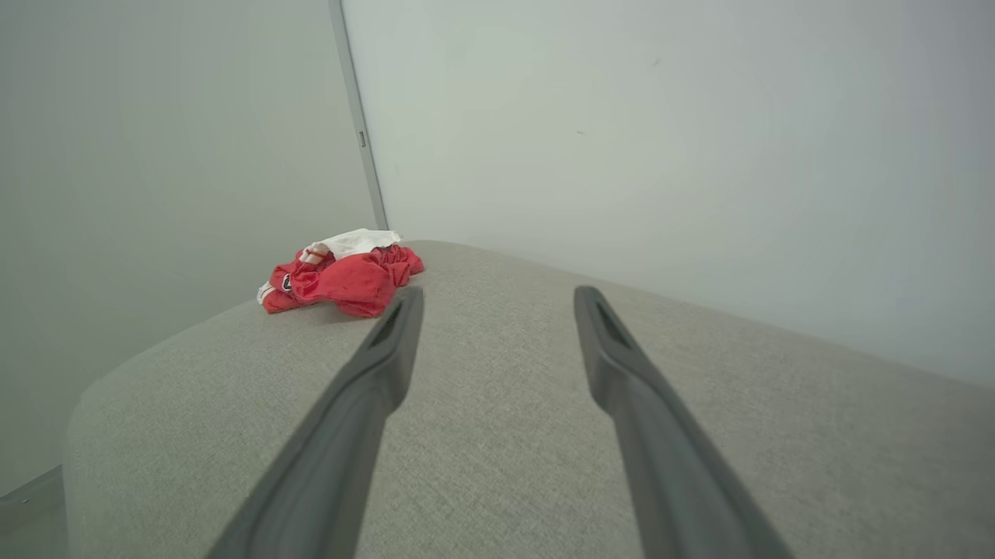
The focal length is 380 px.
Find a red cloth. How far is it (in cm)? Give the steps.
Location: (357, 280)
Edges: (273, 288), (408, 279)
Apparent size = sqrt((408 - 273)^2 + (288 - 279)^2) = 135 px
Actual size ≈ 15.5 cm
Distance from the camera = focal length * actual size / apparent size = 380 * 15.5 / 135 = 43.6 cm
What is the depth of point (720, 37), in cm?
43.5
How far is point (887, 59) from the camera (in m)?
0.349
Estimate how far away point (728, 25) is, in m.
0.425
